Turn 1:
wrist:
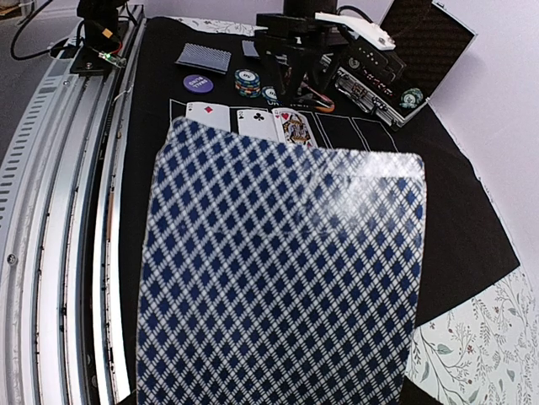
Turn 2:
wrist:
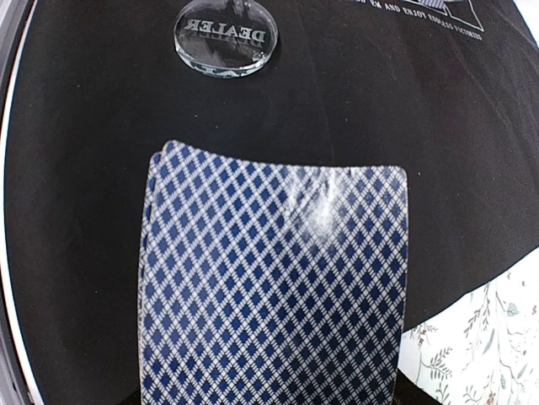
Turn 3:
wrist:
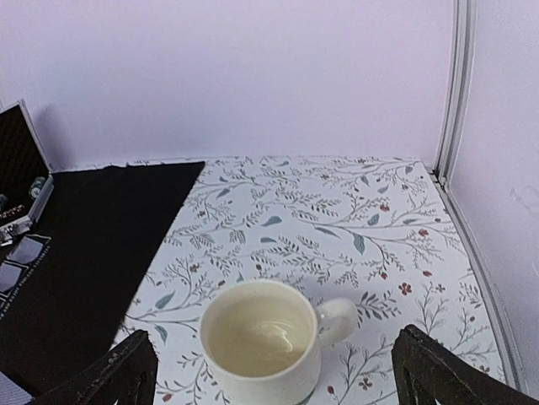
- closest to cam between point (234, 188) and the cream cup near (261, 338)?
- the cream cup near (261, 338)
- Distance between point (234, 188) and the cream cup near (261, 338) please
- 29.3 centimetres
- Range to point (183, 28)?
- 44.9 centimetres
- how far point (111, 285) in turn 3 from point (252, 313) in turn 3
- 22.1 centimetres
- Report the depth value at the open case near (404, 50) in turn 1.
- 56.3 centimetres
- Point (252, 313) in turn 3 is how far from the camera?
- 24.4 centimetres
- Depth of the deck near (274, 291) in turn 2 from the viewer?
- 6.0 centimetres
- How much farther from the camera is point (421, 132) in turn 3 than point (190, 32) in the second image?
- 35.8 centimetres
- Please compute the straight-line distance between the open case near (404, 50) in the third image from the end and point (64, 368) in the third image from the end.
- 80.0 centimetres
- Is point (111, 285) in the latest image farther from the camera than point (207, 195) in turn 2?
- yes
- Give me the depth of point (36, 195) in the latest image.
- 52.3 centimetres
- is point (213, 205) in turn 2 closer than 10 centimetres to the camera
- yes
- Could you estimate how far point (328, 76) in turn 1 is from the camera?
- 30.1 centimetres
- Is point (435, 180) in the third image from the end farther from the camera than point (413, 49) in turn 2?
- yes
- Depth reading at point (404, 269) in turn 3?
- 32.3 centimetres
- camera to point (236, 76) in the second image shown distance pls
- 14.4 centimetres
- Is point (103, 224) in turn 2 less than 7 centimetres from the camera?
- no
